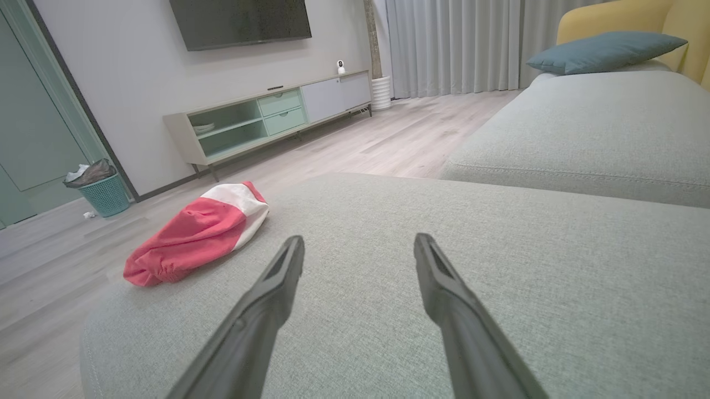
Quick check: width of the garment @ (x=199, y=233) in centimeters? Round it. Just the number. 7
